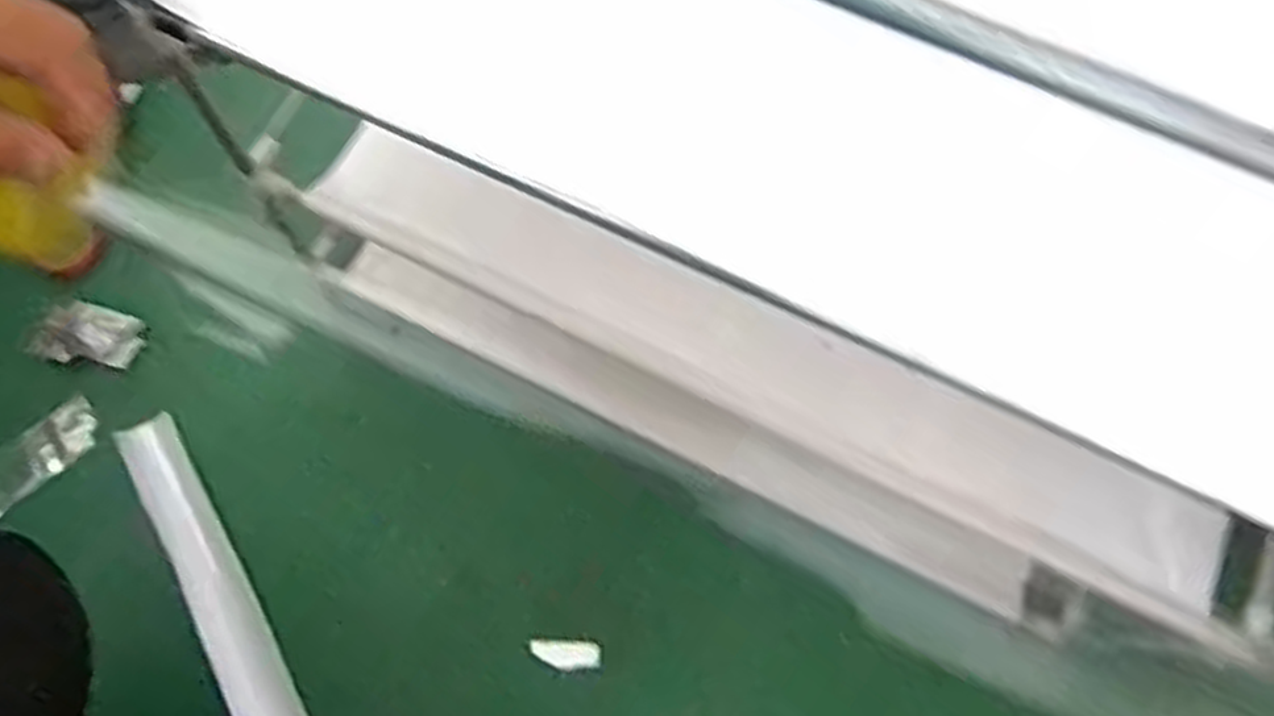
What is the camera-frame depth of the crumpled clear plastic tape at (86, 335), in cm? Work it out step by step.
Opposite edges: (38, 323), (144, 349)
Physical span parallel to the image plane ≈ 8.0 cm
Apparent span = √((144 - 38)² + (349 - 323)²) = 109 px
Focal length ≈ 980 px
Depth = focal length · physical span / apparent span = 980 · 8.0 / 109 = 71.9 cm
